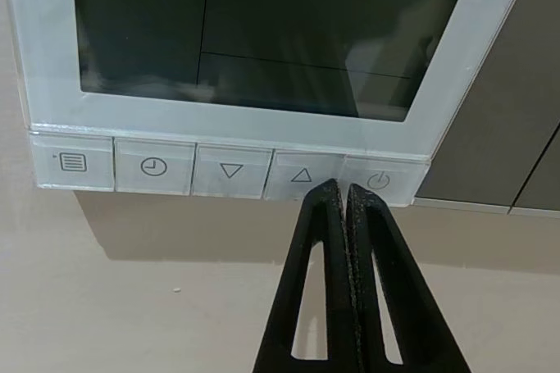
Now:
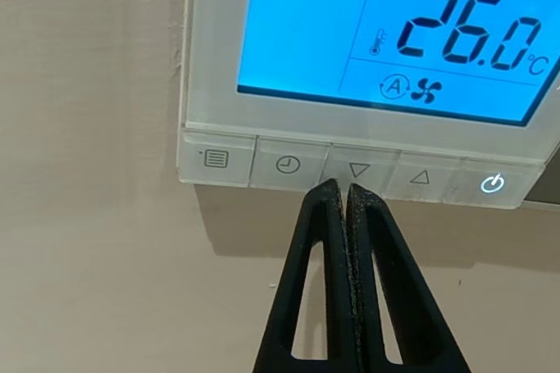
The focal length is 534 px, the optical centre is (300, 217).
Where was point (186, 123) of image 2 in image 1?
[32, 125]
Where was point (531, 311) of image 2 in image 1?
[450, 307]
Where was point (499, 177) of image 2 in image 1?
[385, 174]
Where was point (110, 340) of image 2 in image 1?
[11, 352]
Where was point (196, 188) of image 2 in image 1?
[74, 193]
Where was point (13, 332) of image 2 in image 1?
out of view
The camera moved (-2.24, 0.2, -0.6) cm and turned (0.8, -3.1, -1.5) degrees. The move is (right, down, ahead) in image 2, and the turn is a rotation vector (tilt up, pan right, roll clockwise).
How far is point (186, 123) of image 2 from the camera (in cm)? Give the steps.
Match in image 1: (32, 125)
Lens distortion: small
Without the rotation = (32, 125) rotated by (-0.8, 3.1, 1.5) degrees = (70, 128)
Shift in x = 70 - 186 = -116 px
Pixels from centre = 70 - 300 = -230 px
Depth = (focal length * move right - pixels from centre * move ahead) / shift = (534 * (-2.24) - (-230) * (-0.6)) / (-116) = (-1196.16 - 138) / (-116) = -1334.16 / (-116) = 11.5 cm
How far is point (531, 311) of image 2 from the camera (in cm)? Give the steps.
Match in image 1: (450, 307)
Lens distortion: small
Without the rotation = (450, 307) rotated by (-0.8, 3.1, 1.5) degrees = (480, 321)
Shift in x = 480 - 531 = -51 px
Pixels from centre = 480 - 300 = 180 px
Depth = (focal length * move right - pixels from centre * move ahead) / shift = (534 * (-2.24) - 180 * (-0.6)) / (-51) = (-1196.16 - (-108)) / (-51) = -1088.16 / (-51) = 21.3 cm
